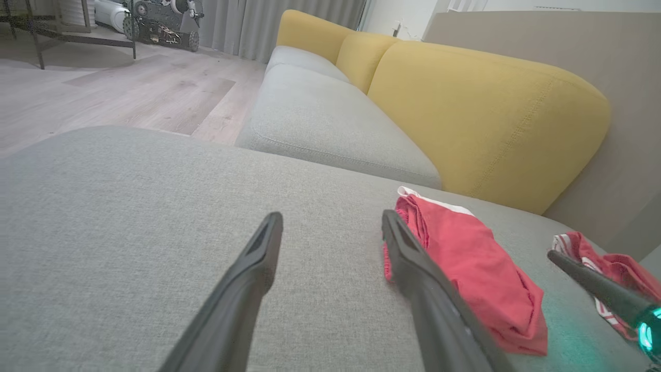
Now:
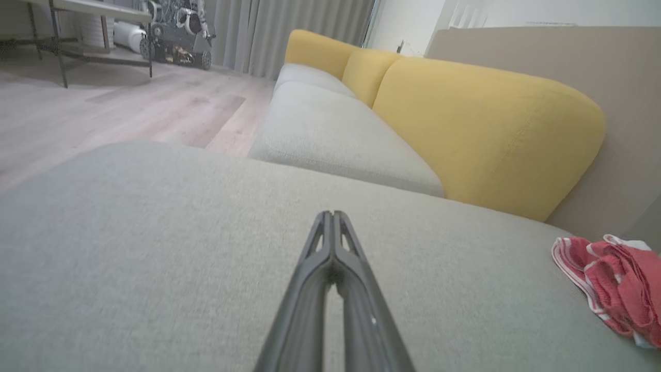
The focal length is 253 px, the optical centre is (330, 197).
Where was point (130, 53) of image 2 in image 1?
[113, 32]
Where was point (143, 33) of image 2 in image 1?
[126, 11]
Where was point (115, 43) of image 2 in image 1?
[97, 22]
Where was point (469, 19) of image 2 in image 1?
[469, 3]
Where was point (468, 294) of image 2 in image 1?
hidden
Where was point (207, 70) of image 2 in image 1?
[194, 51]
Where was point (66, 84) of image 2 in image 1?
[42, 66]
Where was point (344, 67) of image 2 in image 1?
[338, 50]
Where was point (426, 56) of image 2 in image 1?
[424, 40]
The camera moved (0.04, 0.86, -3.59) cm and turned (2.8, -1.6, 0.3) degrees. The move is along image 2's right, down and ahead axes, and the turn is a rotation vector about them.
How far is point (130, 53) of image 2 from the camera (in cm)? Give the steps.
Match in image 1: (113, 32)
Lens distortion: too large to triangulate
Depth ≈ 251.7 cm
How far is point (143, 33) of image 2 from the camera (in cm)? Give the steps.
Match in image 1: (126, 11)
Lens distortion: too large to triangulate
Depth ≈ 241.6 cm
